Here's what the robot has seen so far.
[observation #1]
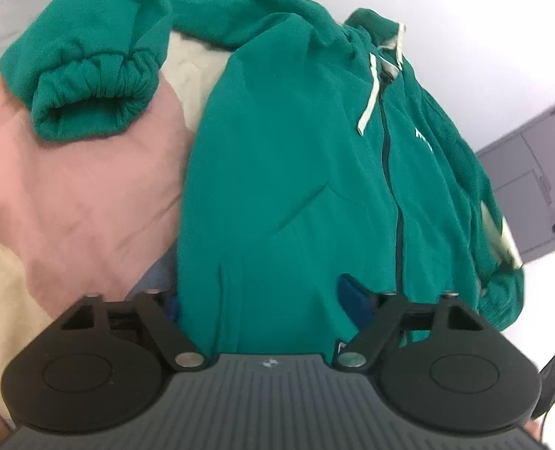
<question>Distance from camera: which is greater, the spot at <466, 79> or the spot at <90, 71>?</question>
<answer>Ranking the spot at <466, 79> and the spot at <90, 71> by depth, the farther comes out as the spot at <466, 79>.</answer>
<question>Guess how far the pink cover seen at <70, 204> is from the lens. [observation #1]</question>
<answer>From the lens, the pink cover seen at <70, 204> is about 11.8 cm away.</answer>
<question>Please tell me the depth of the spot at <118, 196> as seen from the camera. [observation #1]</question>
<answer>The camera sees the spot at <118, 196> at a depth of 14.0 cm.</answer>
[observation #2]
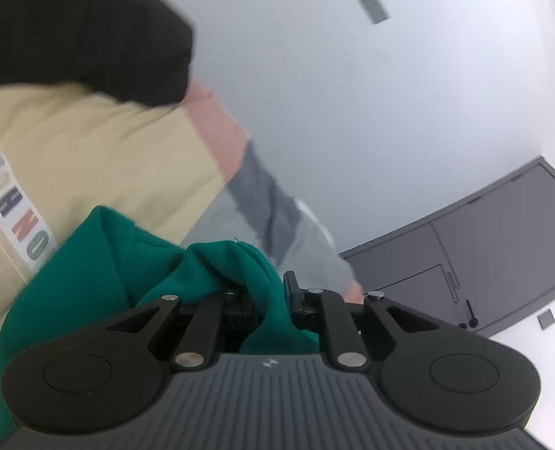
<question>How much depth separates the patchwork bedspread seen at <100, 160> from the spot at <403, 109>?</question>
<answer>Along the optical axis, the spot at <403, 109> lies beyond the patchwork bedspread seen at <100, 160> by 106.9 cm.</answer>
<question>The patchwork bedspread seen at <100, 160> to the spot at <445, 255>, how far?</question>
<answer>The spot at <445, 255> lies at a distance from the patchwork bedspread seen at <100, 160> of about 174.4 cm.</answer>
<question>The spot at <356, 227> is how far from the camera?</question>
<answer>Relative to the camera, the spot at <356, 227> sits at a depth of 179.2 cm.</answer>
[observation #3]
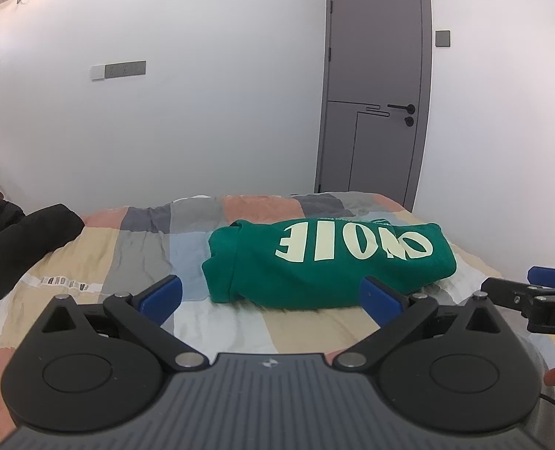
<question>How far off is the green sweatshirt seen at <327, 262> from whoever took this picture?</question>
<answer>The green sweatshirt seen at <327, 262> has a depth from the camera of 48.6 cm.</answer>
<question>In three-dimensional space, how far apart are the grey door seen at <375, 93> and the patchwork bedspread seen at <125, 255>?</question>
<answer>The Euclidean distance from the grey door seen at <375, 93> to the patchwork bedspread seen at <125, 255> measures 153.4 cm.</answer>
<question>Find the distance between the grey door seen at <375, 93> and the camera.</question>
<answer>The camera's distance to the grey door seen at <375, 93> comes out to 141.5 cm.</answer>
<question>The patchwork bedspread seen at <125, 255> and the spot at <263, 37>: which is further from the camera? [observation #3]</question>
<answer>Given the patchwork bedspread seen at <125, 255> and the spot at <263, 37>, the farther one from the lens is the spot at <263, 37>.</answer>
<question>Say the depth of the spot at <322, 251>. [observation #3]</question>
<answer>From the lens, the spot at <322, 251> is about 50.4 cm away.</answer>
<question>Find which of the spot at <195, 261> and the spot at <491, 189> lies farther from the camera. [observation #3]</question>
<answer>Of the spot at <195, 261> and the spot at <491, 189>, the camera is farther from the spot at <491, 189>.</answer>
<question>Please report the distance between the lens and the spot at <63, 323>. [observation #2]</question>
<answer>The spot at <63, 323> has a depth from the camera of 11.1 cm.</answer>
